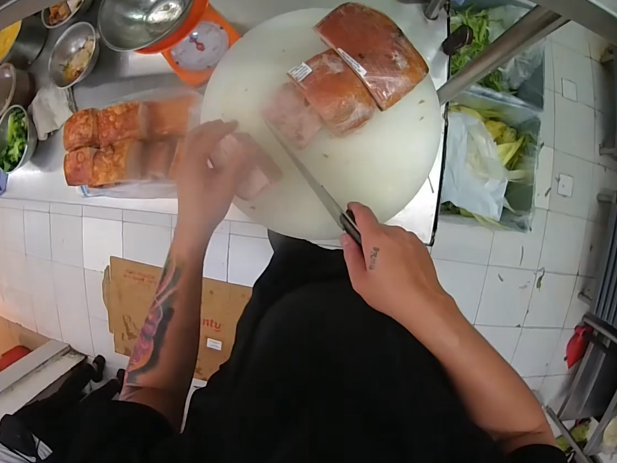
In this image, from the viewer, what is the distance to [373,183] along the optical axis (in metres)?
0.481

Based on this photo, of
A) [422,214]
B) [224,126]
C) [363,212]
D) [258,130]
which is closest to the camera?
[363,212]

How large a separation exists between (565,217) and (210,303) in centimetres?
177.9

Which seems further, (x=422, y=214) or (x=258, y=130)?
(x=422, y=214)

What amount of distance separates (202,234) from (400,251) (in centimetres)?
23.4

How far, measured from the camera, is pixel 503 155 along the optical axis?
2.561 feet

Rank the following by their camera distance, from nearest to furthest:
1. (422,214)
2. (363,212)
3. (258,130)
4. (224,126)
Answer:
(363,212) → (224,126) → (258,130) → (422,214)

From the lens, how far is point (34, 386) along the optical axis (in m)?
1.118

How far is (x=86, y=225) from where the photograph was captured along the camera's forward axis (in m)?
1.500

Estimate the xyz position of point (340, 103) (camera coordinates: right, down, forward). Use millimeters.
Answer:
(43, -167, 421)

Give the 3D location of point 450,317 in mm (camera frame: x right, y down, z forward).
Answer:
(149, 89, 324)

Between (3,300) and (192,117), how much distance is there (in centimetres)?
216.8

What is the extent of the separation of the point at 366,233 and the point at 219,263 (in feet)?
3.968

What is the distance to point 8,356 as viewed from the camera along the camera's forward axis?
1241 mm

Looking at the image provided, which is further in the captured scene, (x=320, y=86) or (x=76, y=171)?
(x=76, y=171)

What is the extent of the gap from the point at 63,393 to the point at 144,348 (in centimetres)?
139.4

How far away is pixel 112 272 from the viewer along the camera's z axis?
4.995ft

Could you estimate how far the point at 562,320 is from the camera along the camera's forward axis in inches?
53.32

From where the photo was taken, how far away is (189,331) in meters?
0.419

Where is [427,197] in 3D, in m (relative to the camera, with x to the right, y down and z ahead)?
(0.213, -0.061, 0.582)

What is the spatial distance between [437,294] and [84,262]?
1797 millimetres

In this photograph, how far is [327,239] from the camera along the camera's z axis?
51.2 centimetres

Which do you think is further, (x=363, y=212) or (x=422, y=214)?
(x=422, y=214)
